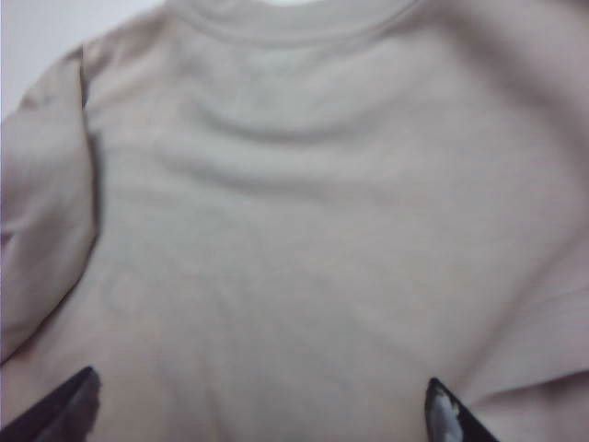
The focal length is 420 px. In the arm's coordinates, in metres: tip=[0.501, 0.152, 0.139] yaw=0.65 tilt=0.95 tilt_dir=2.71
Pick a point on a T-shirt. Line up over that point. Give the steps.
T-shirt: at (281, 215)
Spot straight below the gripper: (406, 361)
Gap right in the picture: about -0.062 m
Gap up in the picture: about 0.069 m
Picture right, in the arm's axes = (cos(yaw), sin(yaw)) = (cos(0.65), sin(0.65)) = (0.796, 0.605)
Picture up, in the arm's axes = (-sin(yaw), cos(yaw)) = (-0.605, 0.796)
Move = gap right * picture right + gap up * picture up = -0.062 * (0.796, 0.605) + 0.069 * (-0.605, 0.796) = (-0.091, 0.017) m
Goal = tip + move = (0.501, 0.152) + (-0.091, 0.017) = (0.410, 0.169) m
Distance to move = sqrt((-0.091)^2 + 0.017^2) = 0.093 m
Already lined up (within 0.02 m)? 0.093 >= 0.02, so no
